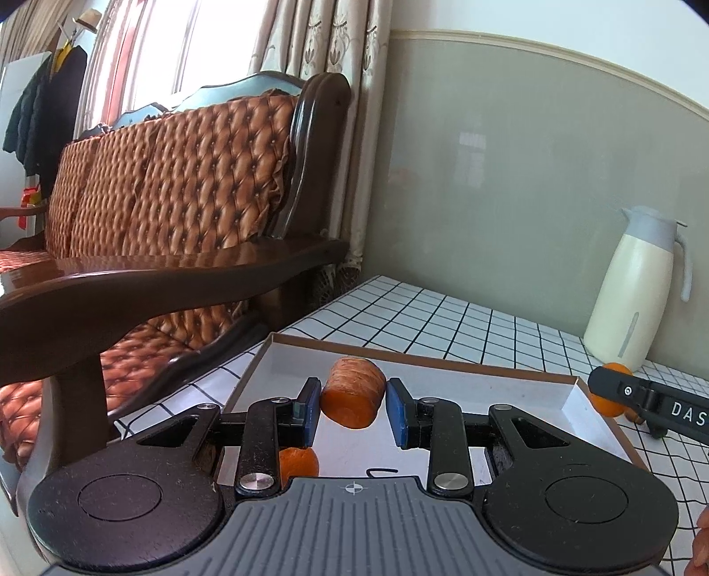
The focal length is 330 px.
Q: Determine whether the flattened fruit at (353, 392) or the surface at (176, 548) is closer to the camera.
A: surface at (176, 548)
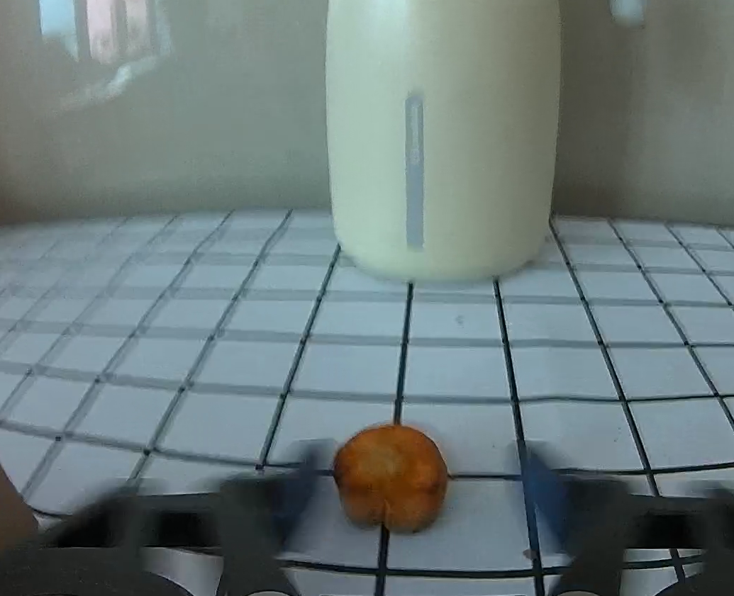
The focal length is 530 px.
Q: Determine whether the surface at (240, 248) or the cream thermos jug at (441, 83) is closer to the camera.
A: cream thermos jug at (441, 83)
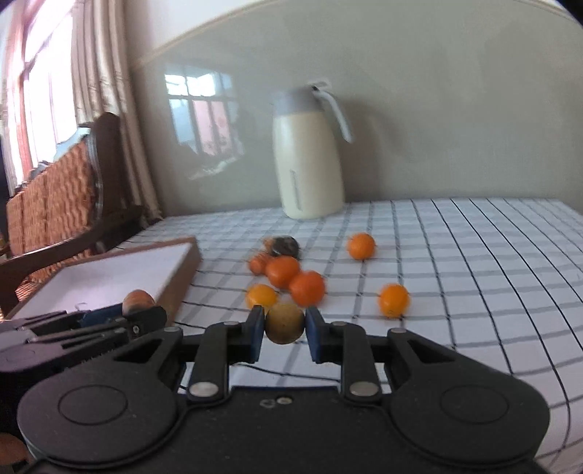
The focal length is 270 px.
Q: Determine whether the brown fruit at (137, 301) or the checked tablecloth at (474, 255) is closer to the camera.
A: brown fruit
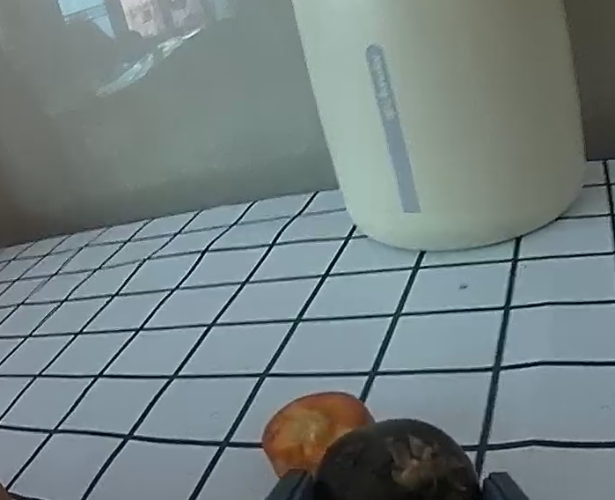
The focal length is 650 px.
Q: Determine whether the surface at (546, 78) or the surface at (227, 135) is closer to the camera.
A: surface at (546, 78)
